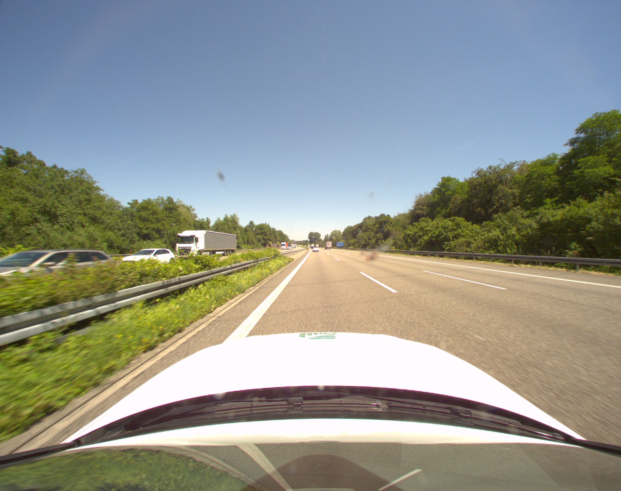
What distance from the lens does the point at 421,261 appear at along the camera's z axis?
823 inches

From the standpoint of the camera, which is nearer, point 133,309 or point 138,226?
point 133,309

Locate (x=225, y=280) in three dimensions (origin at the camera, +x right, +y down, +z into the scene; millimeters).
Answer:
(-3039, 1219, 7936)

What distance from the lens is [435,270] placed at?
13.5 metres

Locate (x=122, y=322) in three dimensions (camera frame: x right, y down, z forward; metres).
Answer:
(-2.96, 1.19, 3.58)

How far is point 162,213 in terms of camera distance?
154 feet

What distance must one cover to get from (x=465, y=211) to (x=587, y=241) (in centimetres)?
3926

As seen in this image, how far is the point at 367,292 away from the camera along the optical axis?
7.59m

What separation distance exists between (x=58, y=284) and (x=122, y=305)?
92cm

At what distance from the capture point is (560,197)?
96.6 feet

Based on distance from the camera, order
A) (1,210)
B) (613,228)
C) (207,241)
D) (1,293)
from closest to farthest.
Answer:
(1,293) < (613,228) < (1,210) < (207,241)

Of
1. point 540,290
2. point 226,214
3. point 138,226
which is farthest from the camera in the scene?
point 226,214

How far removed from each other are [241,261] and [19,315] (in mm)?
8614

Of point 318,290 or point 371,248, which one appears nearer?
point 318,290

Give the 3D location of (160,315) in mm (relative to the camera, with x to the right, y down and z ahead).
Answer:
(-2725, 1246, 4103)

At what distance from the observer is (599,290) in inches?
282

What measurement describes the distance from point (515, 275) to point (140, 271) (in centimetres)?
1423

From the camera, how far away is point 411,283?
910 cm

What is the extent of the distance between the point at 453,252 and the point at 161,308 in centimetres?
2906

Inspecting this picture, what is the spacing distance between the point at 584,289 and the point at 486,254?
16.3m

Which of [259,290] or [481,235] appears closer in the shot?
[259,290]

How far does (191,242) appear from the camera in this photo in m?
30.1

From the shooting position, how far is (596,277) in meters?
9.87
